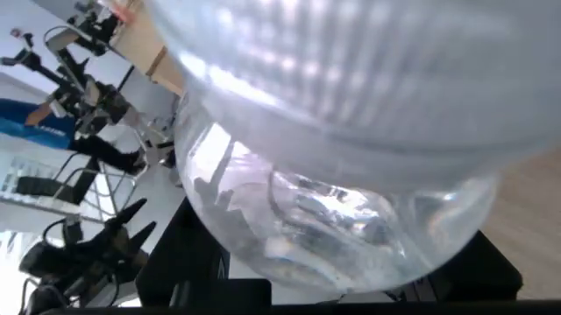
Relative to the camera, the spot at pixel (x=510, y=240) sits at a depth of 37.5 centimetres.
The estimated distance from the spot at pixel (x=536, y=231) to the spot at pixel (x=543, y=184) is 6.5 centimetres.
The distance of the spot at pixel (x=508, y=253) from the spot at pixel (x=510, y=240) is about 1.8 centimetres.
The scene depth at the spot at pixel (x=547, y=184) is 37.5 centimetres.
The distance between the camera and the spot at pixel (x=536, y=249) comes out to 35.5 centimetres.
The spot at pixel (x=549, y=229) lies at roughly 35.5 centimetres from the camera.
